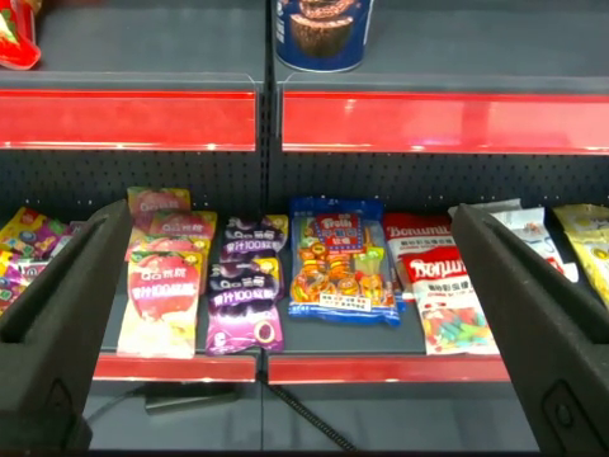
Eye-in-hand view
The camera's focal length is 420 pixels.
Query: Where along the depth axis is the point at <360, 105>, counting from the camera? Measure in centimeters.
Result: 28.9
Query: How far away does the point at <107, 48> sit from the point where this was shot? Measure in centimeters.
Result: 29.5
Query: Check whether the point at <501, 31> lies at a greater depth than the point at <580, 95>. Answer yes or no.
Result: yes
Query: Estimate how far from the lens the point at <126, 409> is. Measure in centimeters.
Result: 82.1
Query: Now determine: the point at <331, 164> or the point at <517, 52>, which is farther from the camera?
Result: point at <331, 164>
